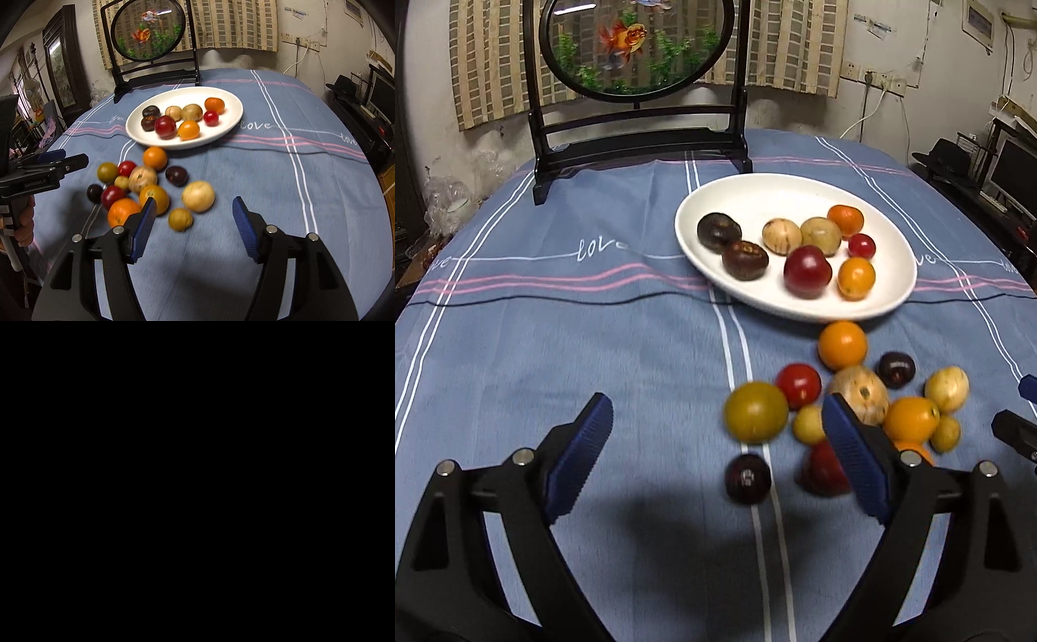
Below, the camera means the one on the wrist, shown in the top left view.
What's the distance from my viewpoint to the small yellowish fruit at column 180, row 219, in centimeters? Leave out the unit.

15.7

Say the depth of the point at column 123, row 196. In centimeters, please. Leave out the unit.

18.4

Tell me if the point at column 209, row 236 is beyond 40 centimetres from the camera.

No

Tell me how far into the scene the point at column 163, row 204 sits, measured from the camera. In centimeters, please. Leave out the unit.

17.1

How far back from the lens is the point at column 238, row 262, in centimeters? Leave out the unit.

13.1

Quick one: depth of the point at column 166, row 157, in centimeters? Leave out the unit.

23.2

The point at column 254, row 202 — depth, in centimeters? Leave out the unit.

17.8

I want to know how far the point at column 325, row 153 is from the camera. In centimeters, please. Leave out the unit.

19.8

